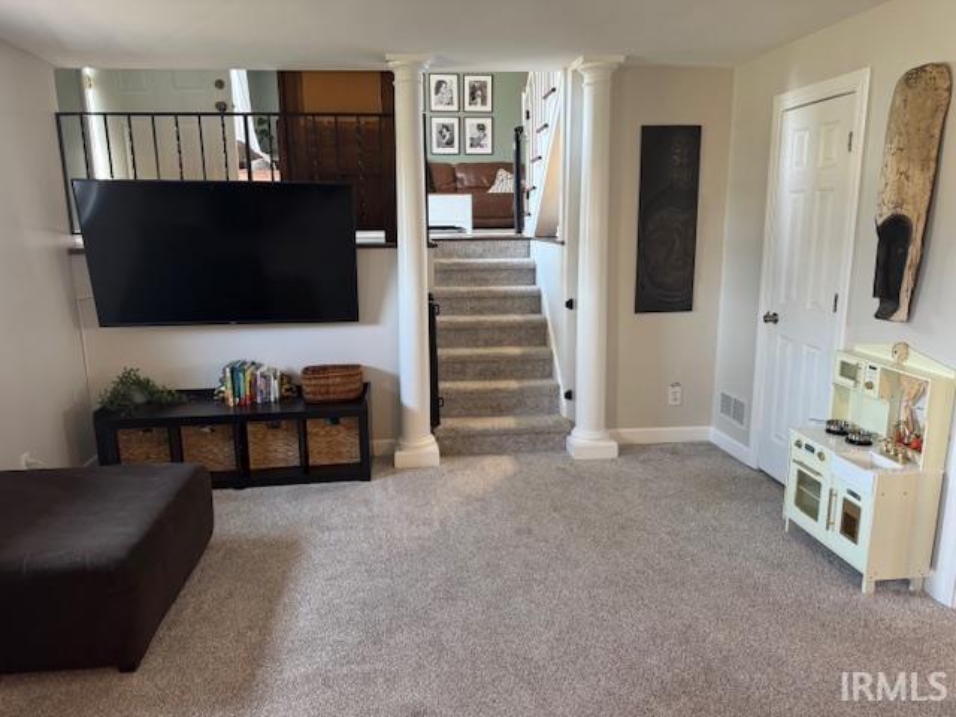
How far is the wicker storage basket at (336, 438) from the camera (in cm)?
387.1
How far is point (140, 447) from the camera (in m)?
3.746
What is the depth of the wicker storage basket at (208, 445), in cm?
379.7
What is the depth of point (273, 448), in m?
3.834
